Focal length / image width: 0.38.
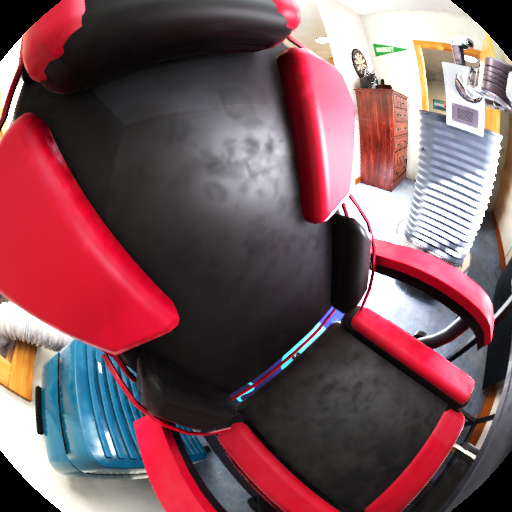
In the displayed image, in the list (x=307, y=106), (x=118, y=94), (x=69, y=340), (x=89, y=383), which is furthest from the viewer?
(x=69, y=340)

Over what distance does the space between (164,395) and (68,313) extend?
0.135 meters

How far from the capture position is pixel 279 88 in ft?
0.575

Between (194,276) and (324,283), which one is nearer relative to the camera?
(194,276)

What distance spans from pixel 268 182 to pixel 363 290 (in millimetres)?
312

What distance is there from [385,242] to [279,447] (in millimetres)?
537

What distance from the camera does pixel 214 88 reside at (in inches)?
5.49

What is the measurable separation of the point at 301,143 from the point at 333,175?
0.058 metres

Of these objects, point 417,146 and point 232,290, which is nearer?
point 232,290

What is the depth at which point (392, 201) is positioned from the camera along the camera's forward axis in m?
1.704

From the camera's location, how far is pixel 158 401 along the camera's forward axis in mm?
156

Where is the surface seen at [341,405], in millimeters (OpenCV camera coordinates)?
(195, 341, 318)

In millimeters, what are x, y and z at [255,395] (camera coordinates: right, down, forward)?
(-1, 342, 390)

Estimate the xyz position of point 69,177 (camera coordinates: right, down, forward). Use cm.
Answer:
(-14.0, -5.9, 8.8)

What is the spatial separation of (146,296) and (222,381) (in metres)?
0.258

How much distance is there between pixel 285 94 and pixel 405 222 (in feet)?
4.254

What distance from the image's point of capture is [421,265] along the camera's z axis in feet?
0.968

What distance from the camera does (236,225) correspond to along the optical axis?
0.215m

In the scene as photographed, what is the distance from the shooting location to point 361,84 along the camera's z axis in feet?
4.422

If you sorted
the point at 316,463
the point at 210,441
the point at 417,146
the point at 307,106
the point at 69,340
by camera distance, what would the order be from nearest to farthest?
the point at 307,106
the point at 316,463
the point at 69,340
the point at 210,441
the point at 417,146

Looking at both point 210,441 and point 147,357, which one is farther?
point 210,441

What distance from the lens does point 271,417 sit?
0.336 metres

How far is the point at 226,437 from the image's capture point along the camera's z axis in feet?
0.923
